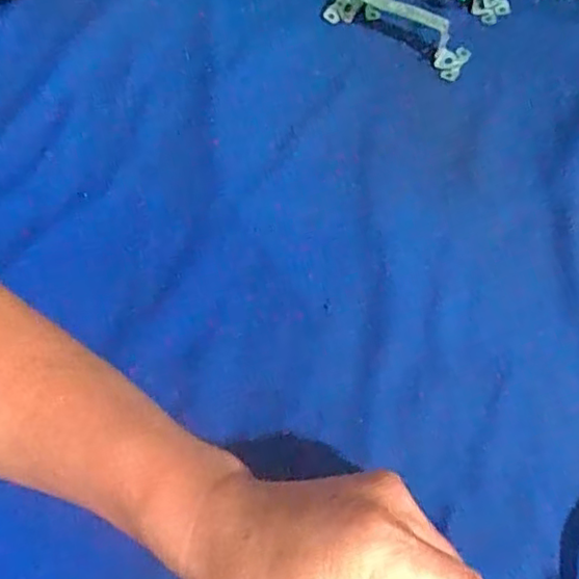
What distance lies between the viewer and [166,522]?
0.938 ft

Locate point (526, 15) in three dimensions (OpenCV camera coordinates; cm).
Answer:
(17.5, -20.3, 45.9)

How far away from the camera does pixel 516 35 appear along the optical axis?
0.454 metres

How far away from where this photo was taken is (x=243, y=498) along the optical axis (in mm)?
289

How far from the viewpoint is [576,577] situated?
29.8 centimetres

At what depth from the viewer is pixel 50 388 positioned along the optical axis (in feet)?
1.020

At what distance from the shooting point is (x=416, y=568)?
24.2cm

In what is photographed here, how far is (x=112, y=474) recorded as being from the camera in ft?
0.961

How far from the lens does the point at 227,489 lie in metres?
0.296

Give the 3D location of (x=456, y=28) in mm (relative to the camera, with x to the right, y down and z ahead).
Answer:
(119, -185, 446)

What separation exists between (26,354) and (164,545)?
10.8 cm

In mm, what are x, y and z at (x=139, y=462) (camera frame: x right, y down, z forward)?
(-63, 75, 295)

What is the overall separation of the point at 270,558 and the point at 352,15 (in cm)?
36.8

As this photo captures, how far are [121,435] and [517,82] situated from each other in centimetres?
34.0

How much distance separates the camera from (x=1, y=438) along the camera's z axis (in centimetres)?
30.9
